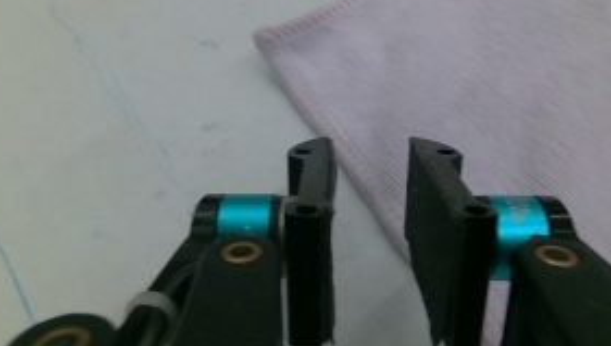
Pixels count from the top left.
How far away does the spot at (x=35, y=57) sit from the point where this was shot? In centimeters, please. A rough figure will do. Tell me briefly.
Maybe 18 cm.
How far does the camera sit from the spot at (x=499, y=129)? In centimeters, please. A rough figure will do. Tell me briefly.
14 cm, roughly.
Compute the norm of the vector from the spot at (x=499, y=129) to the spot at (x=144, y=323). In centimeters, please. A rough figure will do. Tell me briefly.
Approximately 11 cm.
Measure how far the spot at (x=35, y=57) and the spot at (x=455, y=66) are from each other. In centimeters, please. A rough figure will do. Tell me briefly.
About 15 cm, straight-line.
